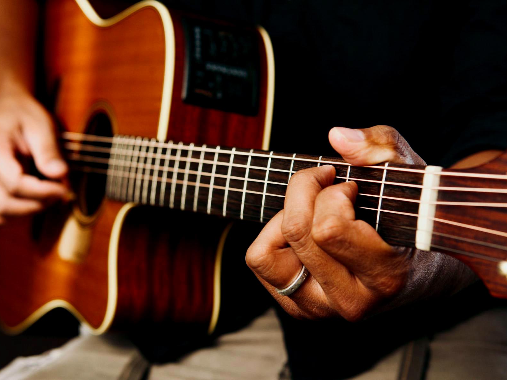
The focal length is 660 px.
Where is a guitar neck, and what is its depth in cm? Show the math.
Location: (246, 181)
Edge pixels: (71, 159), (417, 202)
Apparent size = sqrt((417 - 71)^2 + (202 - 159)^2) = 349 px
Real size ≈ 23.0 cm
Distance = focal length * real size / apparent size = 660 * 23.0 / 349 = 43.5 cm
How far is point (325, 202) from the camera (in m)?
0.348
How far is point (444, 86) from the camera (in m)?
0.487
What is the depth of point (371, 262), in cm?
35.4
